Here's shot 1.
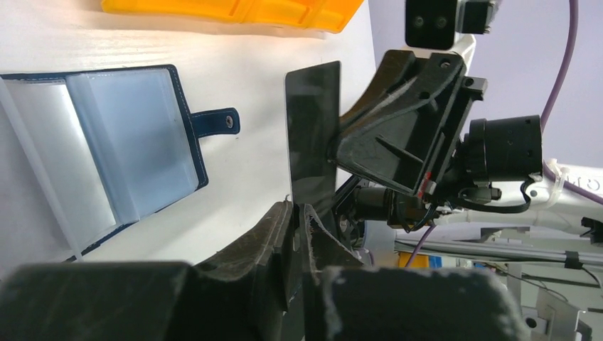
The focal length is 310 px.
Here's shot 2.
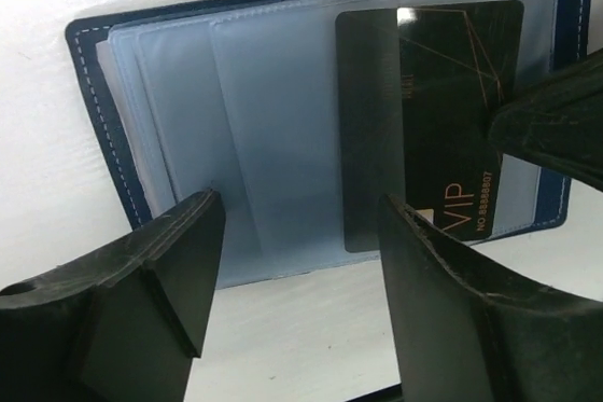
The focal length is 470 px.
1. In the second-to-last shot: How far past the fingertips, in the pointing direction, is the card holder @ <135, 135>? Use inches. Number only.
2.7
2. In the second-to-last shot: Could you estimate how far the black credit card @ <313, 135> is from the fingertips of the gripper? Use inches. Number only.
1.4
